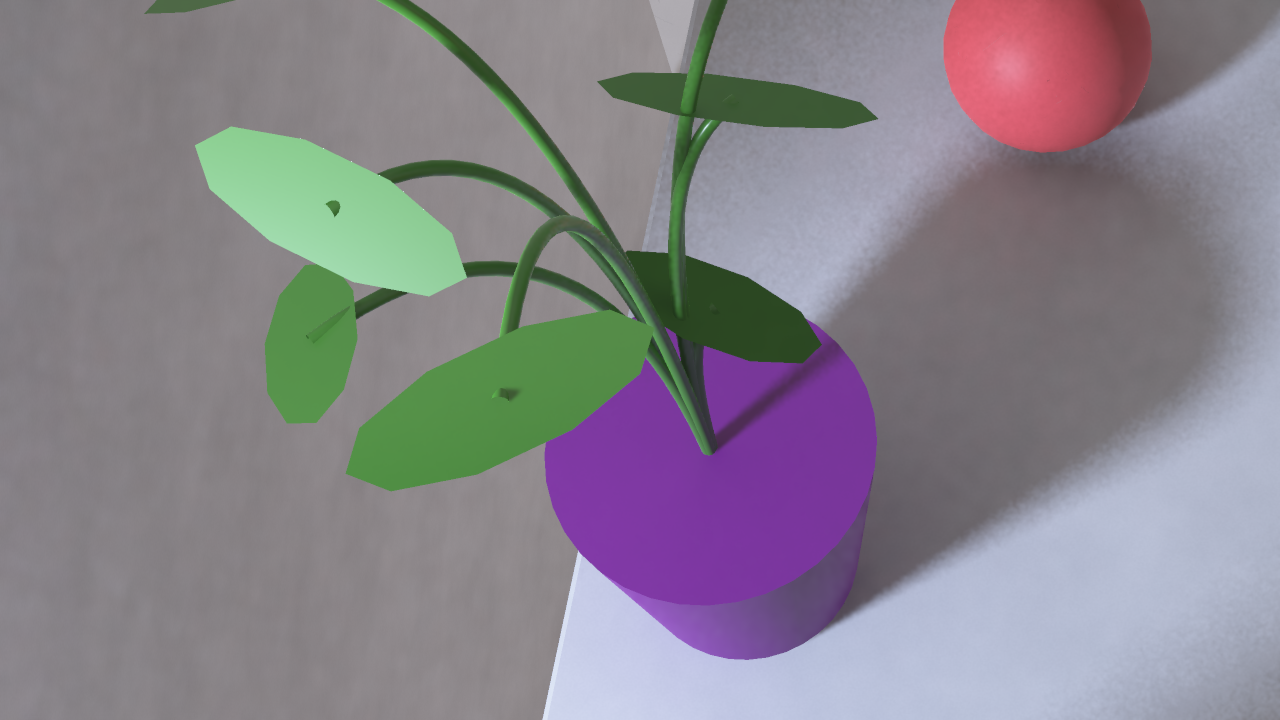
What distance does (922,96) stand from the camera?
4.480 feet

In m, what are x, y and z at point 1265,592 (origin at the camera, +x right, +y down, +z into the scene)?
(0.193, 0.072, 1.278)

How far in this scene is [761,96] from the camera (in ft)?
3.514

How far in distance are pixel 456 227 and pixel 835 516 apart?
2.293 feet

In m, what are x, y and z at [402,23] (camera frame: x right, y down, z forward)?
(-0.101, -0.144, 1.766)

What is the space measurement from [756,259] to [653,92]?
281mm

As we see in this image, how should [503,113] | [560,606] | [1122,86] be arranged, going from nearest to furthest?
[1122,86] → [503,113] → [560,606]

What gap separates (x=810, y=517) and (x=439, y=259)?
0.269m

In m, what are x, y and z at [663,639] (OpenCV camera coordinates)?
(0.007, 0.088, 1.303)

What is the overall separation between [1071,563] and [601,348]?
0.400 meters

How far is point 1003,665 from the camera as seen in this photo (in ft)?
4.205

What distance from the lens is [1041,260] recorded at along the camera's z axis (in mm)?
1335

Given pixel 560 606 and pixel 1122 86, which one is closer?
pixel 1122 86

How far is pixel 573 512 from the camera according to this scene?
1.227 metres

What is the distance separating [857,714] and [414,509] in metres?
0.618

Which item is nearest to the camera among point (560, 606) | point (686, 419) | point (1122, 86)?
point (686, 419)

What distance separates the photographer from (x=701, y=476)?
1.225 metres

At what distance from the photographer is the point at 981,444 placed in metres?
1.313

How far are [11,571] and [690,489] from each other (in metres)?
0.280

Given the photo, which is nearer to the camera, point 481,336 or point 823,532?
point 823,532

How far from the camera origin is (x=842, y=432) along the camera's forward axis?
4.015 ft

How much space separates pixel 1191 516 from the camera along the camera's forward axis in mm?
1292
